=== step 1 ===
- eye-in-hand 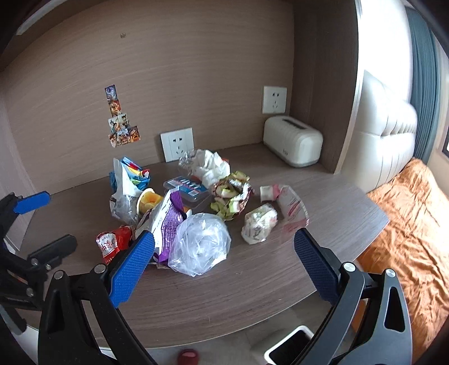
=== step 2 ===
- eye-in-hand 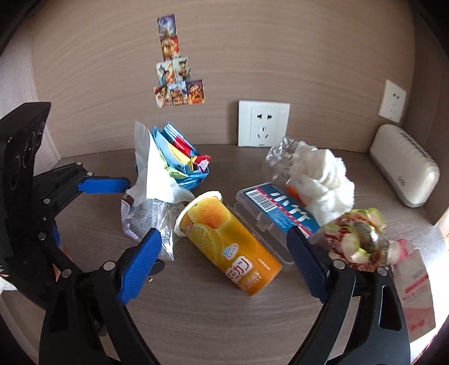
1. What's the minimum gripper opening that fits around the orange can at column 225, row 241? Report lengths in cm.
3.9
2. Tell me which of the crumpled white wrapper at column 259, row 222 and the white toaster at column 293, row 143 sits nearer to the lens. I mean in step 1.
crumpled white wrapper
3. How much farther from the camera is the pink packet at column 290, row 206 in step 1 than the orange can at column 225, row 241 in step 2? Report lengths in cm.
15.9
